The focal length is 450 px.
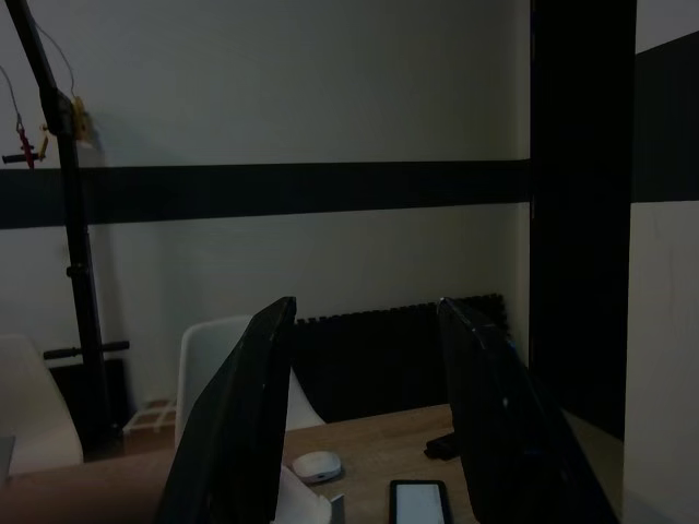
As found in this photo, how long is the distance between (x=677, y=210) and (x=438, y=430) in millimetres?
480

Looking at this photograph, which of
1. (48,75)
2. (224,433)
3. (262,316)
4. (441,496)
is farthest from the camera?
(48,75)

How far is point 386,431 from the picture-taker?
27.49 inches

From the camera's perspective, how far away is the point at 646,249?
0.665m

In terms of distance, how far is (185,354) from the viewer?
3.859 ft

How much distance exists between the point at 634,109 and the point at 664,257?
22.4 centimetres

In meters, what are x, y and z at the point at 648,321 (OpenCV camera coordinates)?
(0.466, 0.096, 0.677)

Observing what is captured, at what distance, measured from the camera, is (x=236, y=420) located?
0.067m

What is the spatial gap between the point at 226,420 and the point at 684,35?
76.3cm

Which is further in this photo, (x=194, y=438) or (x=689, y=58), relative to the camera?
(x=689, y=58)

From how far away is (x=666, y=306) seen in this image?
65.1cm

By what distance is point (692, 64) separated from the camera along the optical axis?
1.881 ft

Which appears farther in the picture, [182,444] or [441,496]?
[441,496]

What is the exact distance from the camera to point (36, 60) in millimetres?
1252

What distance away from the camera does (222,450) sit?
0.206ft

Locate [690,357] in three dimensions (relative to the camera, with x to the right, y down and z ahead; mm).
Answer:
(499, 142, 634)

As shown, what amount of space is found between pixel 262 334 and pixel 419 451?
621mm

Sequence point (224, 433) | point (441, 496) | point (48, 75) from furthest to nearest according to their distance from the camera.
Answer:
1. point (48, 75)
2. point (441, 496)
3. point (224, 433)

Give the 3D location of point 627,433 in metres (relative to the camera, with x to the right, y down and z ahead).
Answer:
(0.462, 0.289, 0.721)

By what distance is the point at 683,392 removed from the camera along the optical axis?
25.54 inches

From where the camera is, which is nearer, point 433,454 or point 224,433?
point 224,433

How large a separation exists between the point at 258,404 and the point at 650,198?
2.452 ft
